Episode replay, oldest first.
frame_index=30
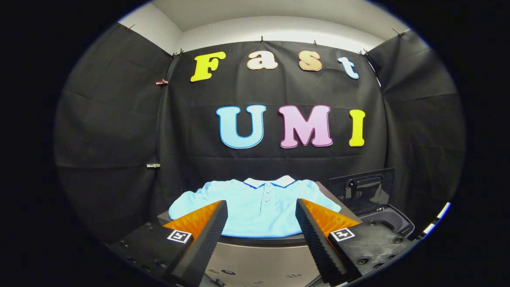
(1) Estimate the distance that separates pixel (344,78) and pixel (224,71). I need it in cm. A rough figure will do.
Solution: 93 centimetres.
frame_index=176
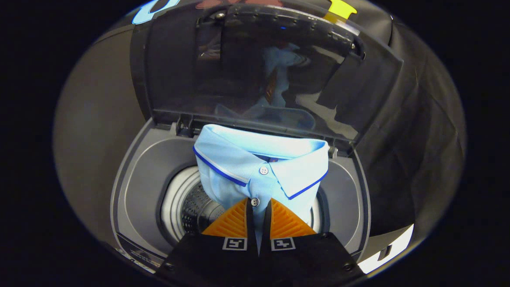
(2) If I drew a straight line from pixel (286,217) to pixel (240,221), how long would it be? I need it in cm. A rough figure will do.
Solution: 4 centimetres.
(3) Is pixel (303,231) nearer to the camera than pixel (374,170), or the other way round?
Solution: Pixel (303,231).
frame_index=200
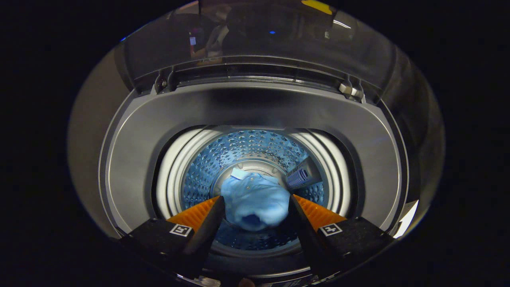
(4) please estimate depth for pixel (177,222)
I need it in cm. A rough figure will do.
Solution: 8 centimetres.
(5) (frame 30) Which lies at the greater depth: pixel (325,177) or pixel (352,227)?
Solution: Pixel (325,177).
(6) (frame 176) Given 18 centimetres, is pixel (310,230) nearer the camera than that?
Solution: Yes.
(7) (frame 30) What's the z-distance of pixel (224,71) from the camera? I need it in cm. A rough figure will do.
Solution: 89 centimetres.
